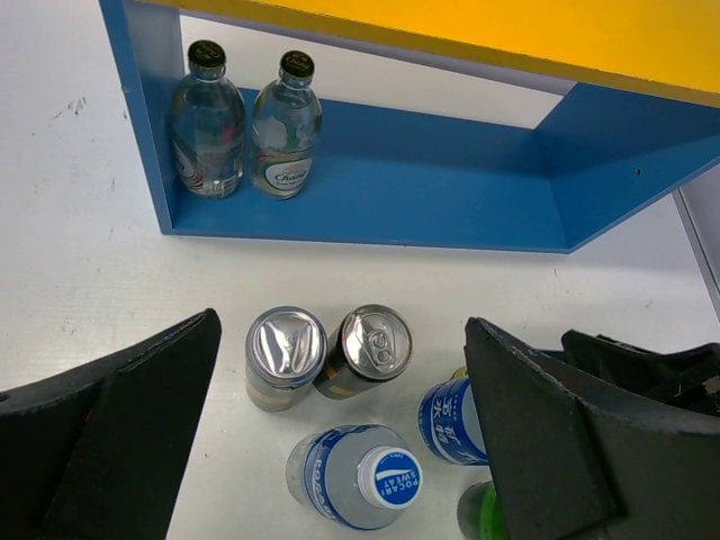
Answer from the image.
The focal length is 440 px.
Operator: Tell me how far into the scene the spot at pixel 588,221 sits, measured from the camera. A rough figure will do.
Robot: Roughly 55cm.
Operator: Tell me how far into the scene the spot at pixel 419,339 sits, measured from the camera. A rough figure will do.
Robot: Roughly 49cm.
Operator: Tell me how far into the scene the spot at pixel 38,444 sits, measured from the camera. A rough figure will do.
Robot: Roughly 7cm.
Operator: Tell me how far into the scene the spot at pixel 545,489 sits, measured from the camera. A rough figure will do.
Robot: Roughly 9cm.
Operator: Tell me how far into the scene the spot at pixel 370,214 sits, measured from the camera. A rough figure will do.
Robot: Roughly 52cm.
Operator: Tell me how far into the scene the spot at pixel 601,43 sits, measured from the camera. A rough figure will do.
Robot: Roughly 31cm.
